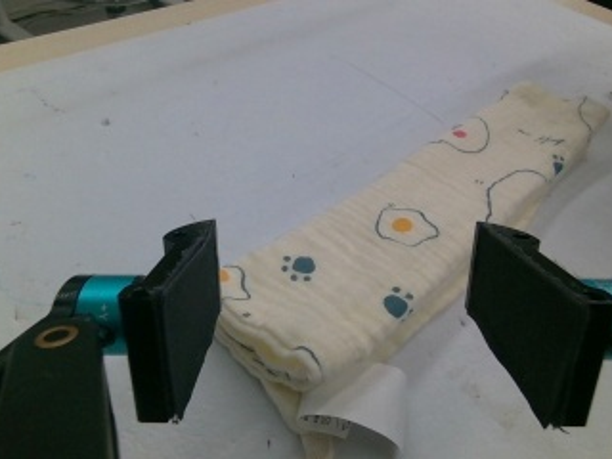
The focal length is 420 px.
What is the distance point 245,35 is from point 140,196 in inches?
8.21

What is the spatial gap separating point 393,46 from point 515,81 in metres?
0.11

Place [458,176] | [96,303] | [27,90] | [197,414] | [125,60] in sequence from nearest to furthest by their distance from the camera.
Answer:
1. [96,303]
2. [197,414]
3. [458,176]
4. [27,90]
5. [125,60]

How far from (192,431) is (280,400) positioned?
0.113 ft

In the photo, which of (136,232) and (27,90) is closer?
(136,232)

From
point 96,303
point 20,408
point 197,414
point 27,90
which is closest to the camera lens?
point 20,408

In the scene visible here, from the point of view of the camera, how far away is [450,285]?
0.665 ft

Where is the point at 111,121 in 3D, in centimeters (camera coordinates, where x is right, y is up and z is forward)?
(-12.7, 7.1, 26.8)

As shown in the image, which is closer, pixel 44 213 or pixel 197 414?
pixel 197 414

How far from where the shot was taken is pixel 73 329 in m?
0.07

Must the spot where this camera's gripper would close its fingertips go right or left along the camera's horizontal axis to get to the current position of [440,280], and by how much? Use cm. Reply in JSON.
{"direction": "right", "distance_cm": 5.1}

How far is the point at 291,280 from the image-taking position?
0.18m

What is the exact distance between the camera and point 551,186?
0.26m

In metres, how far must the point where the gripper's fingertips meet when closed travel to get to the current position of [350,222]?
0.09

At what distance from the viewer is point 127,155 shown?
24.8 cm

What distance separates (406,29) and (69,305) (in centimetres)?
41.7

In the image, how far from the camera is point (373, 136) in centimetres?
28.8

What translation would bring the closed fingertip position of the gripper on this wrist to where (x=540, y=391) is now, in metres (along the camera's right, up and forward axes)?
(0.035, -0.025, -0.034)

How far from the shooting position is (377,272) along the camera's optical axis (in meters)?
0.18

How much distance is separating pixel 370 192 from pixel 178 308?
0.16 meters

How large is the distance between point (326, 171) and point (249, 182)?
0.05 meters

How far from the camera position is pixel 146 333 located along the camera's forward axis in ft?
0.22

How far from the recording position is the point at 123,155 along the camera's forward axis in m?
0.25

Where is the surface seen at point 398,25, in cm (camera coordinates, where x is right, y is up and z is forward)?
(9.2, 20.3, 41.0)

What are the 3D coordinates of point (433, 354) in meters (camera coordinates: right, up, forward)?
(0.057, -0.056, 0.187)

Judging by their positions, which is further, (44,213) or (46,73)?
(46,73)

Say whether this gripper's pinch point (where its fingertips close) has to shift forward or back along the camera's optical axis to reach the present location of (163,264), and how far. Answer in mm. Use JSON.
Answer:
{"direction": "back", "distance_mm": 35}
